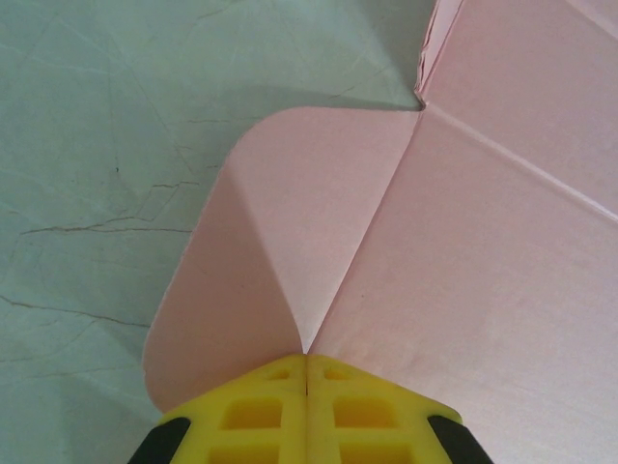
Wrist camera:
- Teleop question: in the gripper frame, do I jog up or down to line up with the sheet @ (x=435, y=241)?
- Up
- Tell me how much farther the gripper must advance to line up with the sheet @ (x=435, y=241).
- ~1.8 cm
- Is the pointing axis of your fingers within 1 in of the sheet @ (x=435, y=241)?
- No
